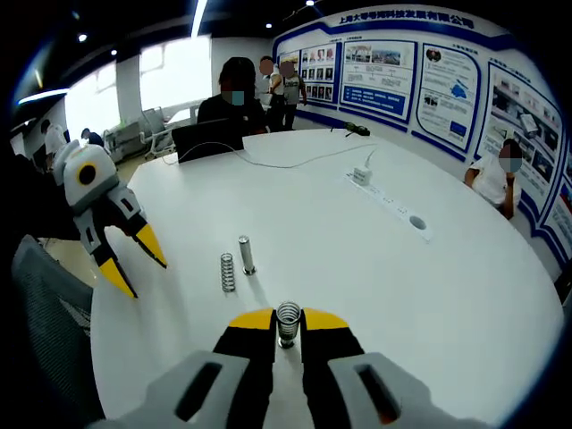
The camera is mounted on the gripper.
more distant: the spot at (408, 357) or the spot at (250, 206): The spot at (250, 206).
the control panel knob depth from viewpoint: Can't see any control panel knob.
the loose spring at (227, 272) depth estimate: 216 mm.
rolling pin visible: N.
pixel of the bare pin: (243, 255)
